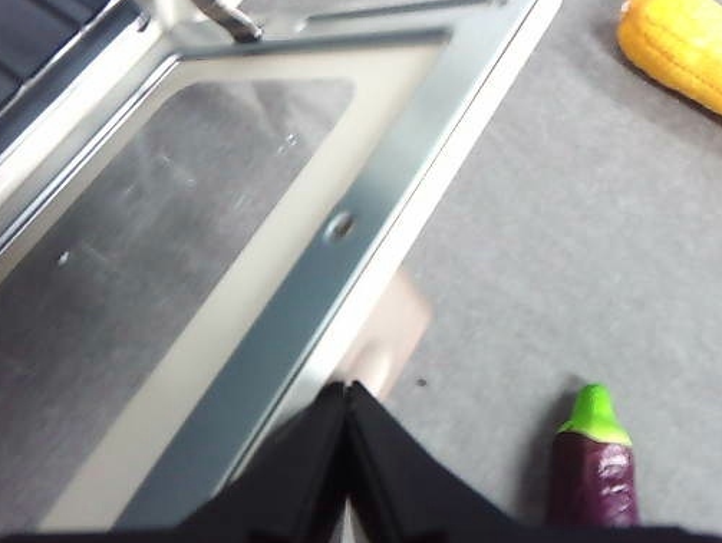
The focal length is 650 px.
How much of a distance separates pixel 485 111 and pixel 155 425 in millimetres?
100

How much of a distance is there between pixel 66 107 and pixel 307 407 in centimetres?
18.4

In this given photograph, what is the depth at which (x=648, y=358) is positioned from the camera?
32.2cm

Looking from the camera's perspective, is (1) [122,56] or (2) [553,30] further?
(2) [553,30]

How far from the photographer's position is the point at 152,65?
26.7 cm

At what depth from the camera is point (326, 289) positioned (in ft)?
0.417

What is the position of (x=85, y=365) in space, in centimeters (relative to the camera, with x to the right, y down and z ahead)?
(-10.9, 3.7, 25.7)

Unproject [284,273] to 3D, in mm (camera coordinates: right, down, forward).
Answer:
(-17, 0, 147)

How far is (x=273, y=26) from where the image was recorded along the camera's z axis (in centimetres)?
23.8

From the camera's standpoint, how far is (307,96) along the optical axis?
0.199 meters

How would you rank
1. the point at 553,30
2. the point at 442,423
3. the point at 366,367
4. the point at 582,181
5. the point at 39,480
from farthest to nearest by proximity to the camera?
the point at 553,30 > the point at 582,181 > the point at 442,423 > the point at 39,480 > the point at 366,367

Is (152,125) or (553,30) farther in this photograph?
(553,30)

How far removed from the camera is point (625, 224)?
34.3 cm

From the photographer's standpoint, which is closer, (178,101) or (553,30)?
(178,101)

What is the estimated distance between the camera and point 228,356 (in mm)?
137

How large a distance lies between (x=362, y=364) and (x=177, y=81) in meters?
0.177

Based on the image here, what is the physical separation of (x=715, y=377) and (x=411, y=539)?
1.016 feet

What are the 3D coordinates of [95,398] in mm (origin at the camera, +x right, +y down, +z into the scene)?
(-104, 50, 255)

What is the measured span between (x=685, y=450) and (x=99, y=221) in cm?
28.3

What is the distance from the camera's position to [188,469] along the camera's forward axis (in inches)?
4.64

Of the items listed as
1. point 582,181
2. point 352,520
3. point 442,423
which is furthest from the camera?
point 582,181

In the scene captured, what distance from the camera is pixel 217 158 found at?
0.913 feet
